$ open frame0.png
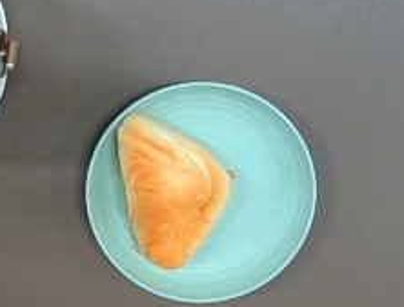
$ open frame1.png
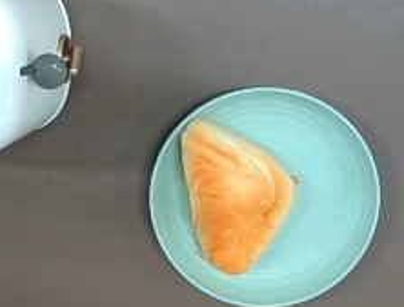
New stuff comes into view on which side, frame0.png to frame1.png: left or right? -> left
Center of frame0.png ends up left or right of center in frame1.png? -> right
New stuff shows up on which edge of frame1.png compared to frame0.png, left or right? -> left
